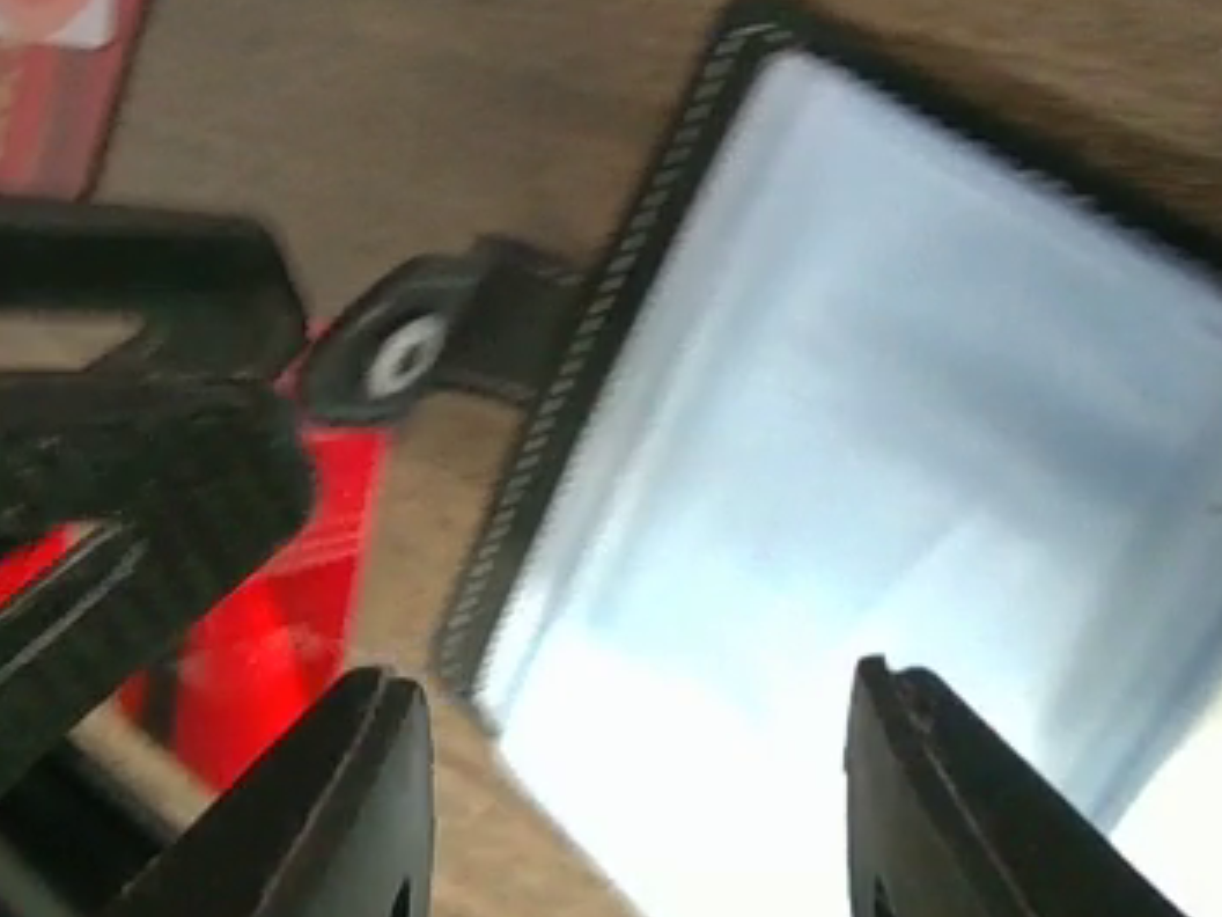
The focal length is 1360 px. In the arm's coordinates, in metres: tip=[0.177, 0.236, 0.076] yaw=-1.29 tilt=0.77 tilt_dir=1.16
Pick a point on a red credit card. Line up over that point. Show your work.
Red credit card: at (15, 112)
Going straight down, the gripper lands at: (940, 613)
Offset right in the picture ≈ -0.190 m
Offset up in the picture ≈ 0.065 m
Picture right, in the arm's axes = (cos(yaw), sin(yaw)) = (cos(-1.29), sin(-1.29)) = (0.277, -0.961)
Picture up, in the arm's axes = (-sin(yaw), cos(yaw)) = (0.961, 0.277)
Move = offset right × picture right + offset up × picture up = -0.190 × (0.277, -0.961) + 0.065 × (0.961, 0.277) = (0.010, 0.201) m
New position = tip + move = (0.177, 0.236) + (0.010, 0.201) = (0.187, 0.437) m
Length of the move = √(0.010² + 0.201²) = 0.201 m
Lined up to begin with (within 0.02 m)? 0.201 ≥ 0.02, so no
